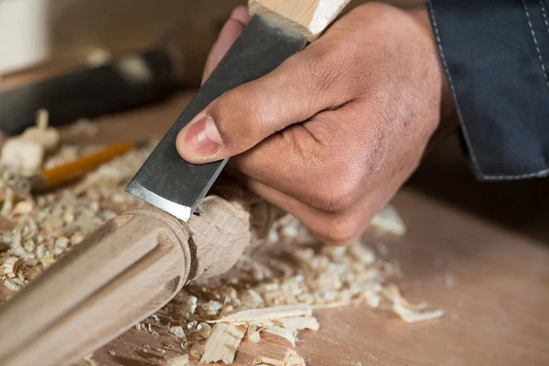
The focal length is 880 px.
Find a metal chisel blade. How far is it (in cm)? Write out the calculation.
Location: (228, 75)
Edge pixels: (153, 203), (275, 24)
Size in the image = √((275 - 153)² + (203 - 24)²) = 217 px
True size ≈ 8.4 cm
Depth = focal length × true size / size in the image = 880 × 8.4 / 217 = 34.1 cm
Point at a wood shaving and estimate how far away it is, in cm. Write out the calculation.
Location: (267, 314)
Edge pixels: (212, 321), (312, 308)
Size in the image = √((312 - 212)² + (321 - 308)²) = 101 px
True size ≈ 4.1 cm
Depth = focal length × true size / size in the image = 880 × 4.1 / 101 = 35.7 cm
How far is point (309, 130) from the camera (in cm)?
35.1
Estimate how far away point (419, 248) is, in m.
0.48
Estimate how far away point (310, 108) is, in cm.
34.8
